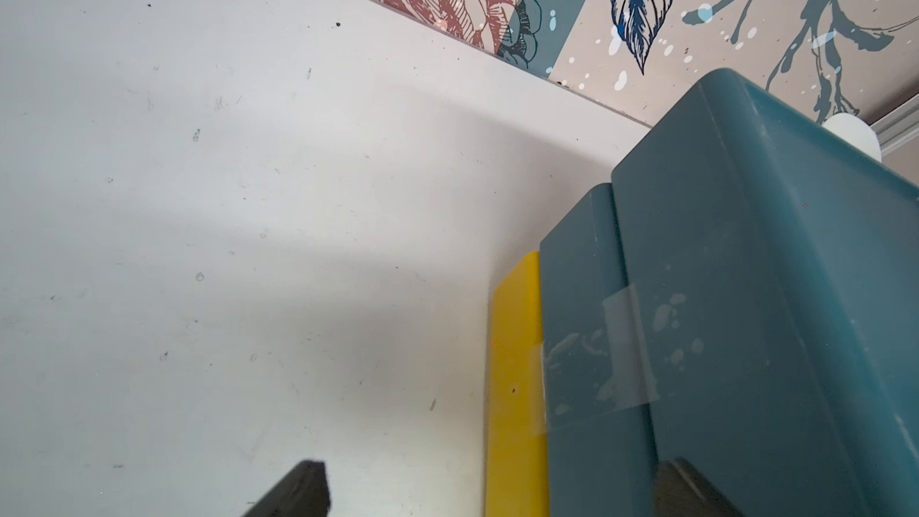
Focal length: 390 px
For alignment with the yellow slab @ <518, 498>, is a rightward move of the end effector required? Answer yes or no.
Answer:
yes
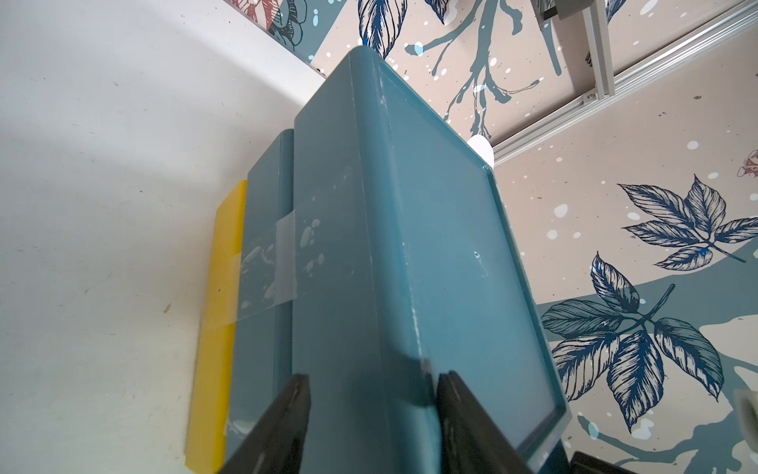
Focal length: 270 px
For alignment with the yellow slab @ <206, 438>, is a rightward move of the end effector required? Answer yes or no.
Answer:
no
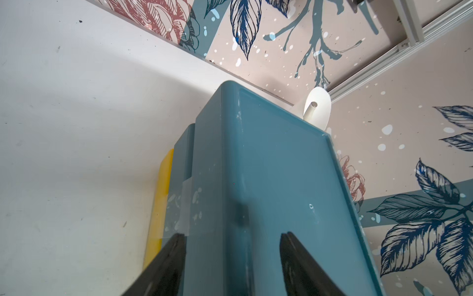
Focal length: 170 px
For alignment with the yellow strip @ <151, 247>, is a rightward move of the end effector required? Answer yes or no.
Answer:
no
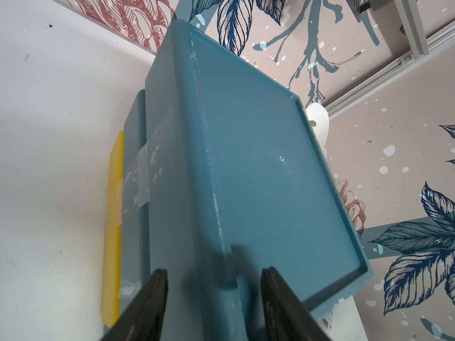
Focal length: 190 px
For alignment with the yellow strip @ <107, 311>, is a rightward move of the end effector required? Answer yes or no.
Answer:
no
